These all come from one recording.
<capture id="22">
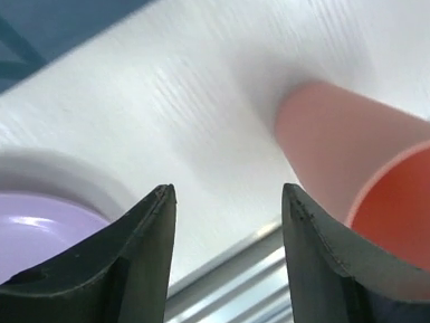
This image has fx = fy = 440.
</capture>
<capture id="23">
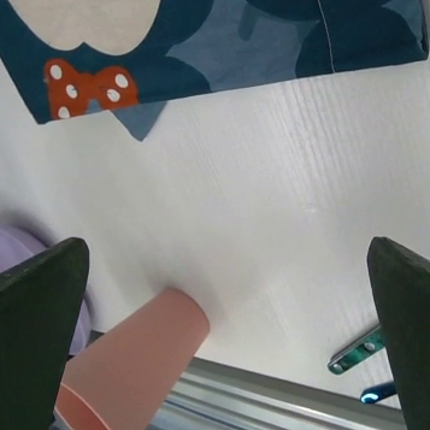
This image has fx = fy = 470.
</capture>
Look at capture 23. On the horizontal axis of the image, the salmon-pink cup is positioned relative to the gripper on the left.
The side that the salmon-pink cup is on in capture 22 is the right.
